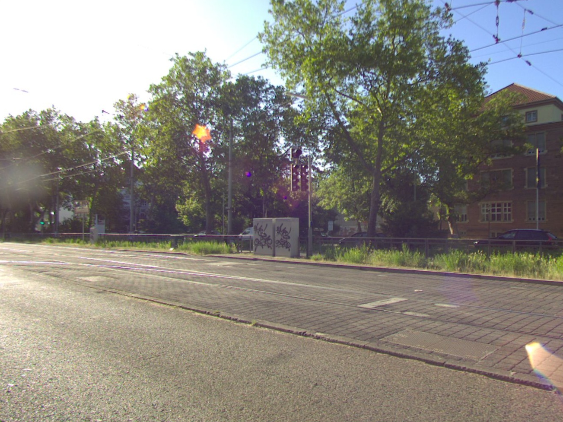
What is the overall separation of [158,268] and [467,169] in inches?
708

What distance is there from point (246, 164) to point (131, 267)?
79.6 ft

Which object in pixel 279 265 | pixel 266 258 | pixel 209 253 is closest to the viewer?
pixel 279 265

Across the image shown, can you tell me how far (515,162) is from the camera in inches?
2121

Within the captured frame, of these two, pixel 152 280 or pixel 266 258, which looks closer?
pixel 152 280

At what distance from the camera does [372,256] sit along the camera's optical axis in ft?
49.9

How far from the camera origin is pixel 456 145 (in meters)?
26.5

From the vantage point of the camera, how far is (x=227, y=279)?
10846 mm

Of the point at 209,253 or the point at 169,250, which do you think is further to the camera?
the point at 169,250

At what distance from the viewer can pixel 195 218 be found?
70.5 metres

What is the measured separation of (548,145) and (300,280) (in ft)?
173

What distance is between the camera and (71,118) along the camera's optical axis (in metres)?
69.4

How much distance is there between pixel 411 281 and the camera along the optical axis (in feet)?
33.8

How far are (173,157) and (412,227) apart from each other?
26.1m

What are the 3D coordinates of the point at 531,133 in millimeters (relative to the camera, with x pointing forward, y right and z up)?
(52587, 31928, 9694)

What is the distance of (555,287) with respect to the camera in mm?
9022

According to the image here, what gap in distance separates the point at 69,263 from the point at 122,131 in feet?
133

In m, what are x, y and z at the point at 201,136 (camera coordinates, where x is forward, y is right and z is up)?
(41.95, -7.47, 6.85)

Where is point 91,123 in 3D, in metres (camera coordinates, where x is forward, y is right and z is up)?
(65.66, -27.32, 12.34)

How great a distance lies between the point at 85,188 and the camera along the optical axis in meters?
63.3

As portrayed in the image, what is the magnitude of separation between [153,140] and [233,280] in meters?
34.8

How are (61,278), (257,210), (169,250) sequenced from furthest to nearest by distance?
(257,210), (169,250), (61,278)

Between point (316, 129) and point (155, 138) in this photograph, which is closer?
point (316, 129)
